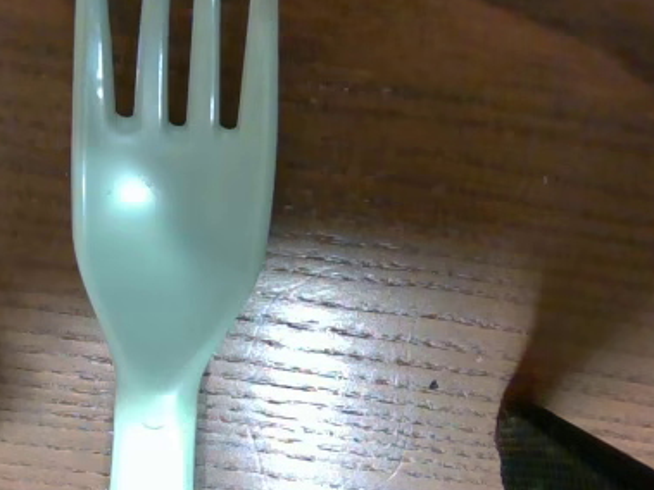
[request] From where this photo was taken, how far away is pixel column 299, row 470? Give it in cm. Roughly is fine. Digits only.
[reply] 10
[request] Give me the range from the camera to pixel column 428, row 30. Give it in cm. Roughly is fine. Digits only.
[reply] 7
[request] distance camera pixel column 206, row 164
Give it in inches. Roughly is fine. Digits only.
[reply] 3
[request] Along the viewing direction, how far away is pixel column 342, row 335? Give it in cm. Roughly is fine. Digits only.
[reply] 9
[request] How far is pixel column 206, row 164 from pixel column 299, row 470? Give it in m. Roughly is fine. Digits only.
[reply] 0.06
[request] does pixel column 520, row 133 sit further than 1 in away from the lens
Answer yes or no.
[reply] Yes
